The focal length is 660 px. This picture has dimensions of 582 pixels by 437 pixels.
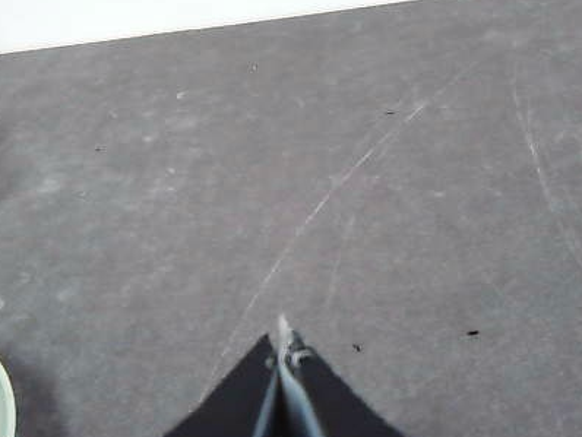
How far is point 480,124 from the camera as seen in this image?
1.534 ft

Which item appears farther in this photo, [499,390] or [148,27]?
[148,27]

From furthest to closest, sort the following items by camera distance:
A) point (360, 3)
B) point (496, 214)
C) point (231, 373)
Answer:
point (360, 3) → point (496, 214) → point (231, 373)

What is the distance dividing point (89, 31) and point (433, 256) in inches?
21.98

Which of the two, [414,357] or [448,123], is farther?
[448,123]

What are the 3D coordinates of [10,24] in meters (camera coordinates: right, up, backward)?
(-0.316, 0.220, -0.746)

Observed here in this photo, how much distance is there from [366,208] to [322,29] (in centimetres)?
35.4

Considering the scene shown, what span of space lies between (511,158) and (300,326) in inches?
7.69

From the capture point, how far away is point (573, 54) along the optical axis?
1.814ft

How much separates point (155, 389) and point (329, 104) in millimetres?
303

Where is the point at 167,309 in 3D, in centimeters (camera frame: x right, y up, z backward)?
(-6.3, -4.7, -33.7)

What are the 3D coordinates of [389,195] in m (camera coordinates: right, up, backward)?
(0.060, 0.014, -0.404)

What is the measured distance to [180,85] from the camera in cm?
60.2

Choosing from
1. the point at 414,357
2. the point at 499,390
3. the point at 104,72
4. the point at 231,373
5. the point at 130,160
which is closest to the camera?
the point at 231,373

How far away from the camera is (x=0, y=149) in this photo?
526 millimetres

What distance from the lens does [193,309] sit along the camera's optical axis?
1.098ft

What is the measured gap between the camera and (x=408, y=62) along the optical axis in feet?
1.917

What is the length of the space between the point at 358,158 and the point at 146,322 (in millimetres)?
192

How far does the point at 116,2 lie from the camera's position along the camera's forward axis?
738 mm

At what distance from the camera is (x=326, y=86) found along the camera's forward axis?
1.840 ft

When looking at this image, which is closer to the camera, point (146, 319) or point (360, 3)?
point (146, 319)

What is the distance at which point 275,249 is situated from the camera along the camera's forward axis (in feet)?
1.214

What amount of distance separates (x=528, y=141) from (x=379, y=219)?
0.132m
